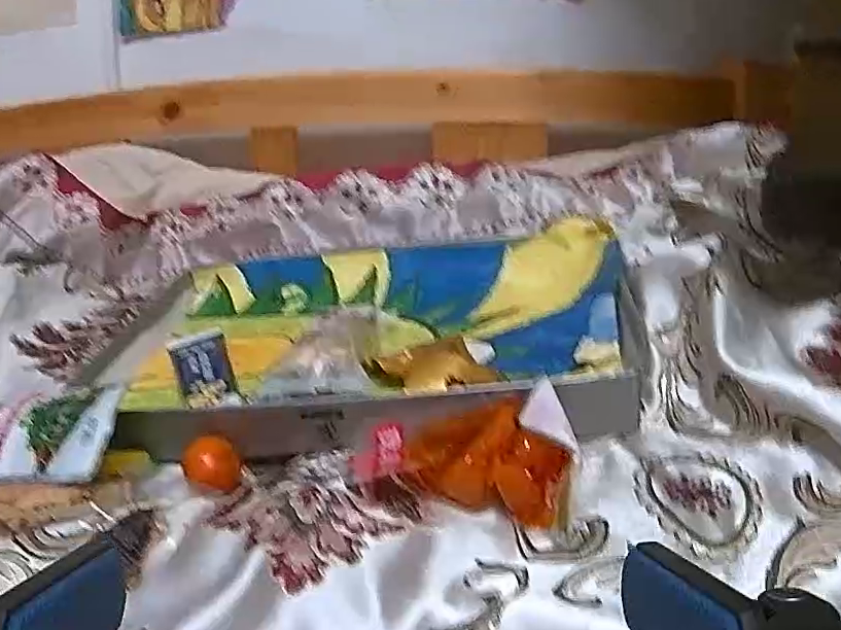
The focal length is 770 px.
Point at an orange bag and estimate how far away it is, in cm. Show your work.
Position in the image: (489, 463)
Opposite edges: (472, 511), (504, 400)
Apparent size = sqrt((504 - 472)**2 + (511 - 400)**2) = 116 px
Physical size ~ 5.5 cm
Depth = focal length * physical size / apparent size = 770 * 5.5 / 116 = 36.5 cm
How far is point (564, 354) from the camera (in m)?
0.472
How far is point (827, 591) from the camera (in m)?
0.276
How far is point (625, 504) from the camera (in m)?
0.345
